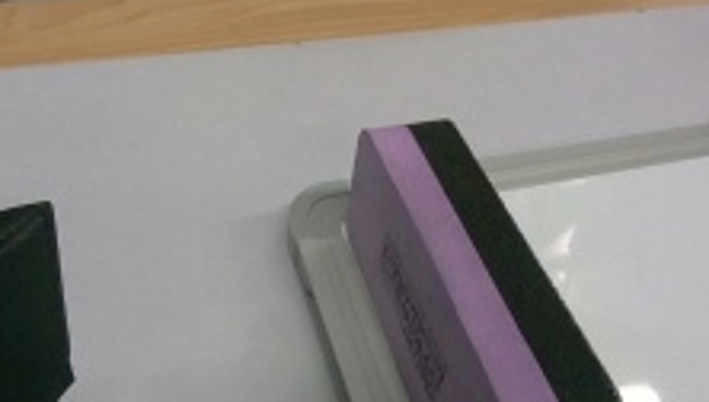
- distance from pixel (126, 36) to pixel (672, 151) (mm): 272
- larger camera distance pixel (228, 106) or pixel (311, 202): pixel (228, 106)
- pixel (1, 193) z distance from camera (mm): 254
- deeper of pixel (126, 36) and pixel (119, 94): pixel (126, 36)
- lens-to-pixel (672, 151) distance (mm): 291
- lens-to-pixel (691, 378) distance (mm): 216
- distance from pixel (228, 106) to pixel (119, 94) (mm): 48
